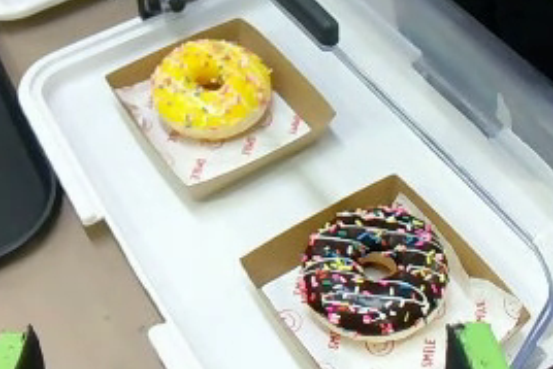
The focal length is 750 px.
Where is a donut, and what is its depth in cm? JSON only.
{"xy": [384, 238], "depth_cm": 46.9}
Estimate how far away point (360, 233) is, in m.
0.472
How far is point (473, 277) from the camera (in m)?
0.472
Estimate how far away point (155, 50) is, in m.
0.646
